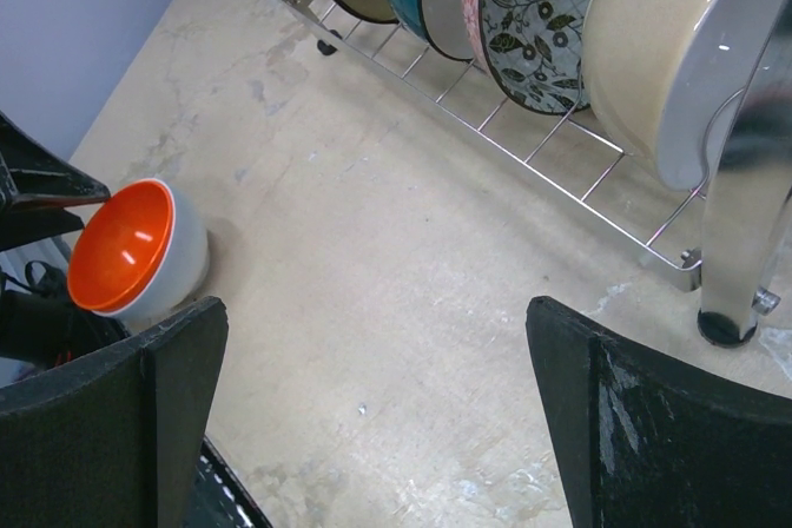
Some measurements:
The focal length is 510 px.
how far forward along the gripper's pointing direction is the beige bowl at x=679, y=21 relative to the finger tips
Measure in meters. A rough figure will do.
About 0.07m
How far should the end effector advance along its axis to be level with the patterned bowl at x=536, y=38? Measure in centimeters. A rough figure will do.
About 19cm
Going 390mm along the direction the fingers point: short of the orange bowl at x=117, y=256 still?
No
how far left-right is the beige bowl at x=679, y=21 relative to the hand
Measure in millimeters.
Right 92mm
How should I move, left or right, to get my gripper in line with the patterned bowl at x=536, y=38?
Right
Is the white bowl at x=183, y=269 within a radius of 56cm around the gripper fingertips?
Yes
